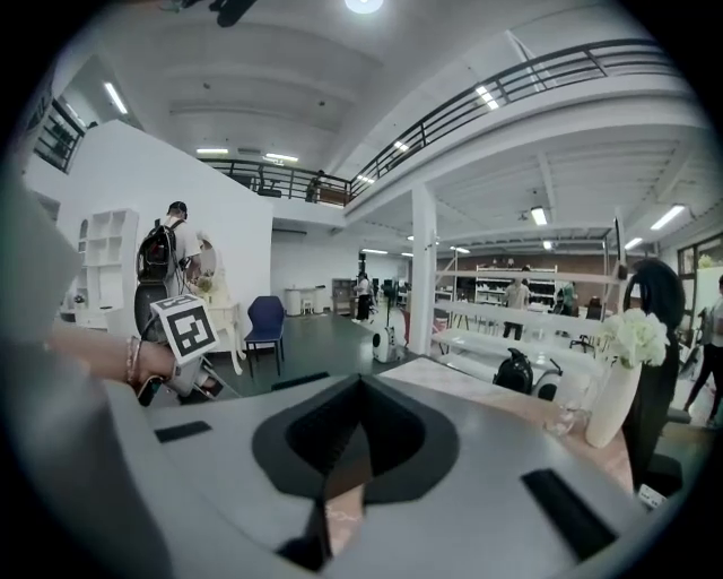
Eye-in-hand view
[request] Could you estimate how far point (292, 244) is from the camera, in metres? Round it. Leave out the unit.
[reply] 4.76
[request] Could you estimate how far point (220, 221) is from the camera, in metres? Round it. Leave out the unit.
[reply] 1.72
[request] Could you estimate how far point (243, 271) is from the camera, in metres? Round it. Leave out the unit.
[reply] 1.95
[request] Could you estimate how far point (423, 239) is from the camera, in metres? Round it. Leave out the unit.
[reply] 2.09
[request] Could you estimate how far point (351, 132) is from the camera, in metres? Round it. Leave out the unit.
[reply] 4.15
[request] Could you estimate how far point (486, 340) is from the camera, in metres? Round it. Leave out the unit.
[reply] 1.90
